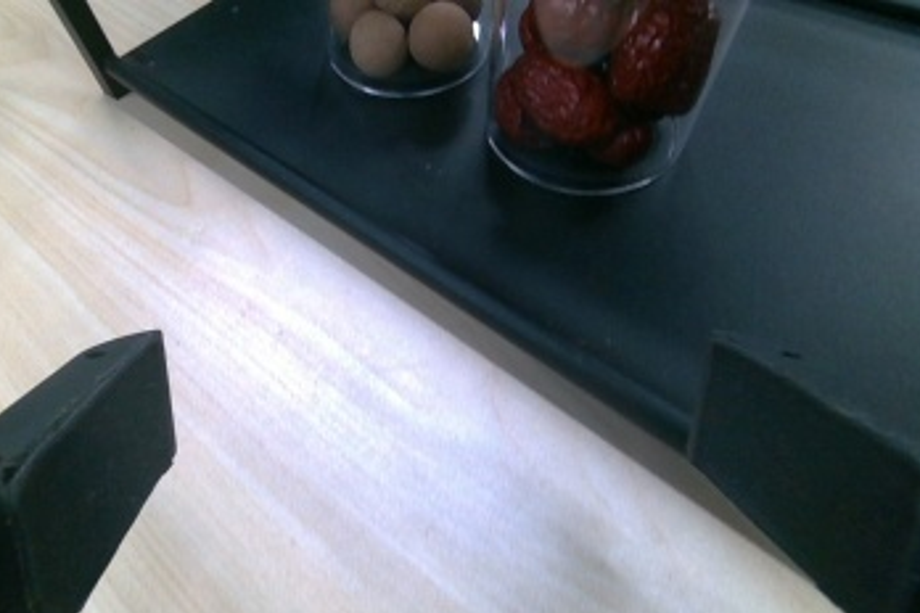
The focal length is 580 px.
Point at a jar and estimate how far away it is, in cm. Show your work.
Position in the image: (604, 64)
Opposite edges: (490, 97), (701, 97)
Size in the image = 701 - 490 = 211 px
Physical size: about 6.0 cm
Depth = focal length * physical size / size in the image = 580 * 6.0 / 211 = 16.5 cm
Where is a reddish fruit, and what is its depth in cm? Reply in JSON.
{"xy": [662, 54], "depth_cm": 14.3}
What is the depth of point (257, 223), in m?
0.197
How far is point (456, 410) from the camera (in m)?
0.154
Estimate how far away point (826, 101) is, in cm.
19.0
